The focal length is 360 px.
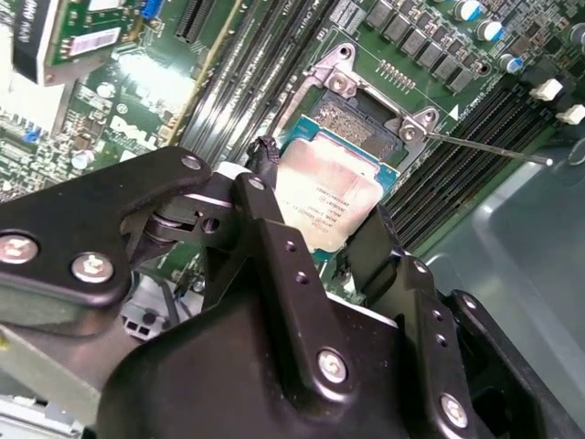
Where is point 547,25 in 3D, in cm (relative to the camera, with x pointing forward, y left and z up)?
(16.7, -11.9, 8.9)

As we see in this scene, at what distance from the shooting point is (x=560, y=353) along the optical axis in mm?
143

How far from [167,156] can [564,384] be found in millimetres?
165

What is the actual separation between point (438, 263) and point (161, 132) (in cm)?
18.4

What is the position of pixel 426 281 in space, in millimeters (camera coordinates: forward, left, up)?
(119, -44, -21)

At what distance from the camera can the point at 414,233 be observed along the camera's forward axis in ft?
0.754

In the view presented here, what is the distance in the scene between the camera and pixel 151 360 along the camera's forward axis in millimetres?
57

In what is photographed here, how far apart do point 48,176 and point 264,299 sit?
20.3cm

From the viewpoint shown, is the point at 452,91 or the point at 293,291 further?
the point at 452,91

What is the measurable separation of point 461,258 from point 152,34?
0.207 m

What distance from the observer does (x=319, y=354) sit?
2.54 inches

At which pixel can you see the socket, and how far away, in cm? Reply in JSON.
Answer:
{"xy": [366, 120], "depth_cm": 19.0}

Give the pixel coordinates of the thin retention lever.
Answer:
(484, 147)

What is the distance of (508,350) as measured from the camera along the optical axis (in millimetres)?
102

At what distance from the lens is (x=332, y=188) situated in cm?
14.6

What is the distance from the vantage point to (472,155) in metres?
0.199

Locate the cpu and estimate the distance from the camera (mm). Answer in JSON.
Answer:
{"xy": [334, 187], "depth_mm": 146}

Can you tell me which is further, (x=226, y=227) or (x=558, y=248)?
(x=558, y=248)

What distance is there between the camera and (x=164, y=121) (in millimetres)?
197

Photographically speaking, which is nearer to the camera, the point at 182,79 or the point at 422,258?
the point at 182,79
